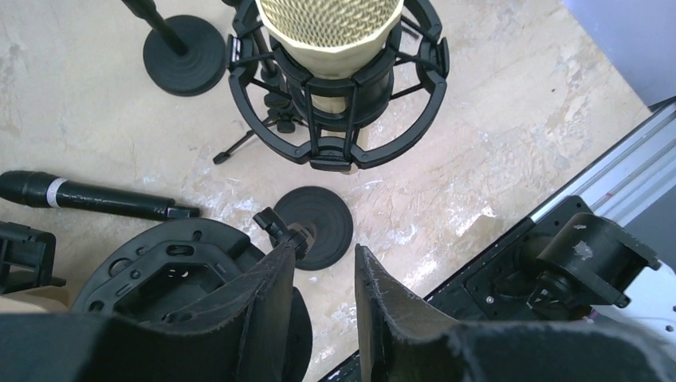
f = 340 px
(1) Left or right: which way does the thin stand near [184, 47] travel to reach the black microphone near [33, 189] in this shot?
Solution: left
(2) In the photo, compared with the thin stand near [184, 47], is the black microphone down or up?
Solution: down
(3) Does pushing the gripper 27 cm ahead make its fingertips overshoot the black microphone?
Solution: yes
